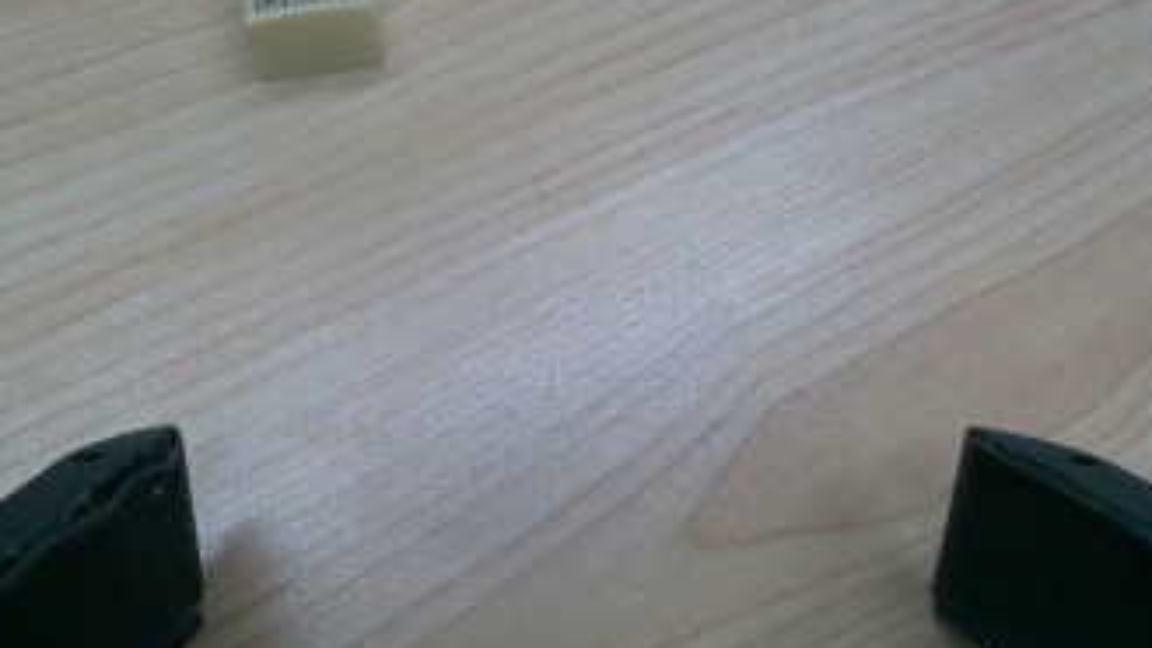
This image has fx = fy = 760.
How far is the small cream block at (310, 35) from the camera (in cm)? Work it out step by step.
Physical size ≈ 2.3 cm
Opposite edges: (246, 35), (379, 35)
Size in pixels = 379 − 246 = 133 px
Depth = focal length × physical size / size in pixels = 760 × 2.3 / 133 = 13.1 cm
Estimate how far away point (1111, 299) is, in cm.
11.7
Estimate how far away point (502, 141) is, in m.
0.131
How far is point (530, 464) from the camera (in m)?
0.105
